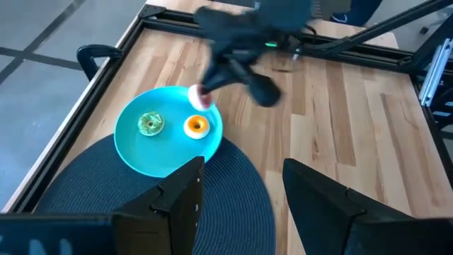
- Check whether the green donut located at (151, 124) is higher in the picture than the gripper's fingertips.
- Yes.
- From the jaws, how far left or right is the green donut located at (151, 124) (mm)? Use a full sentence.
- The lateral move that lines the hand up with the green donut located at (151, 124) is 161mm to the left.
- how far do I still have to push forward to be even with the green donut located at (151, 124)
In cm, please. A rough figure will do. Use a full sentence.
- The remaining forward travel before the fingers are even with the green donut located at (151, 124) is 33cm.
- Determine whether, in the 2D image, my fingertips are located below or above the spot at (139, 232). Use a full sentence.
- In the 2D image, the fingertips are above the spot at (139, 232).
